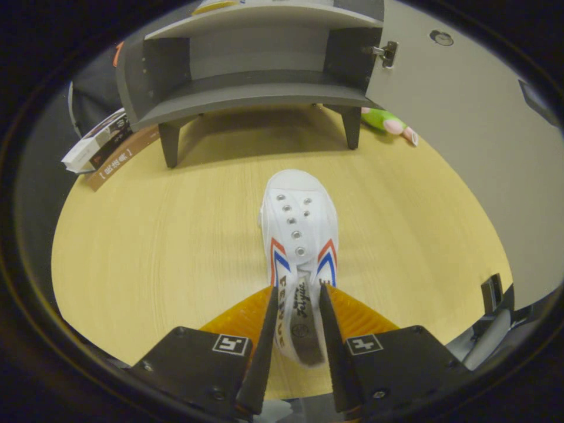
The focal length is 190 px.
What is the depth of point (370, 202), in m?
0.242
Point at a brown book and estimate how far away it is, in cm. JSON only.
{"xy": [144, 137], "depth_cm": 28.2}
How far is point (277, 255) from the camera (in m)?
0.154
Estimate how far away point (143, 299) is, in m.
0.144
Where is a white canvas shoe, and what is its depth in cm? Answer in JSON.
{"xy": [288, 254], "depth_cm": 15.2}
